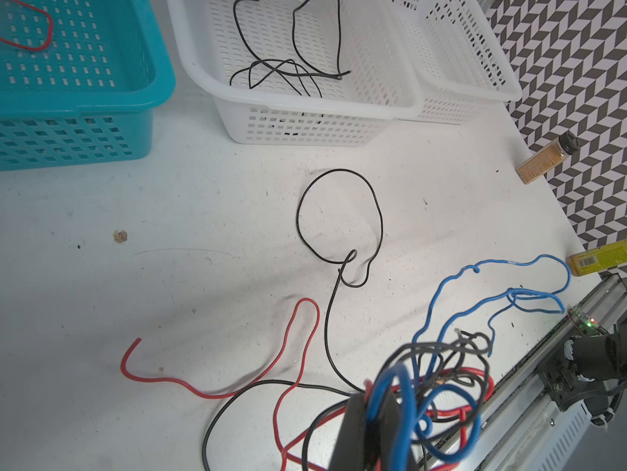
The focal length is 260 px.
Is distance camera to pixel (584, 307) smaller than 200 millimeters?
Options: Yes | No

No

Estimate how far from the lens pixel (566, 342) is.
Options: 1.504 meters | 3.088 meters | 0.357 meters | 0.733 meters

0.357 meters

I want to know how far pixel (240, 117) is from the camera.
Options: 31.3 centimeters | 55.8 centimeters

31.3 centimeters

